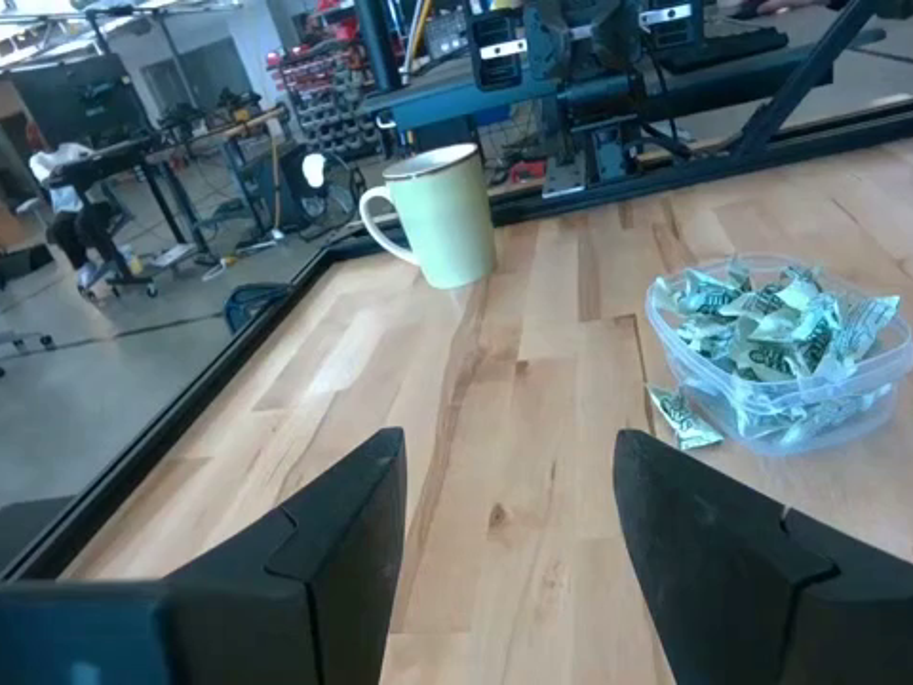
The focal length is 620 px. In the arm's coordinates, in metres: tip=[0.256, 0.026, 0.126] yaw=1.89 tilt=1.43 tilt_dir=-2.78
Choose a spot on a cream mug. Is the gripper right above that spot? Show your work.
Cream mug: pixel (436, 191)
Where the gripper would land: below the picture
Gap right in the picture ≈ -0.039 m
Gap up in the picture ≈ 0.385 m
Picture right, in the arm's axes = (cos(yaw), sin(yaw)) = (cos(1.89), sin(1.89)) = (-0.314, 0.949)
Picture up, in the arm's axes = (-sin(yaw), cos(yaw)) = (-0.949, -0.314)
Move = gap right · picture right + gap up · picture up = -0.039 · (-0.314, 0.949) + 0.385 · (-0.949, -0.314) = (-0.353, -0.158) m
Target = tip + move = (0.256, 0.026) + (-0.353, -0.158) = (-0.097, -0.132) m
Length of the move = √((-0.353)² + (-0.158)²) = 0.387 m
Lined up (within 0.02 m)? 0.387 ≥ 0.02, so no
